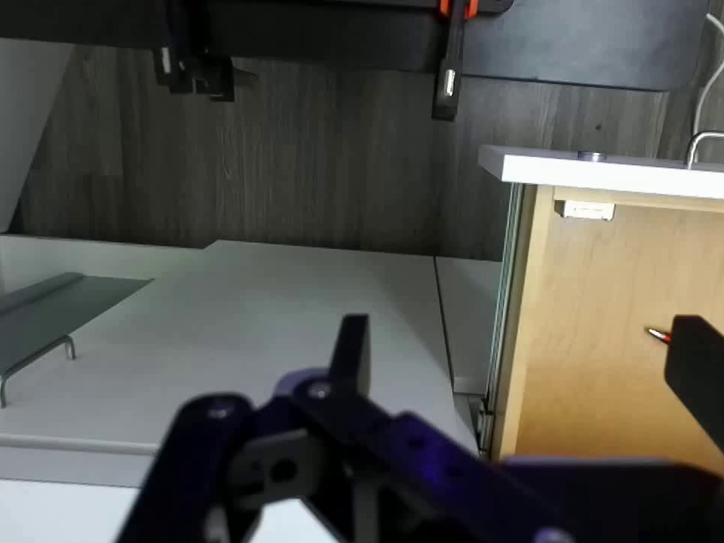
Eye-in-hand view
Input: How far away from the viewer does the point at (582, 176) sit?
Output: around 38.8cm
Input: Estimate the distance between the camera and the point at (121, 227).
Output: around 125.8cm
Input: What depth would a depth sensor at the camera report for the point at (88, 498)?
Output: around 43.0cm
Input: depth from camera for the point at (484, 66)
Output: around 43.9cm
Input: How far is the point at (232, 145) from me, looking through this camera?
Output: around 119.2cm
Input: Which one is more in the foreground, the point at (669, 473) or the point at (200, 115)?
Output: the point at (669, 473)
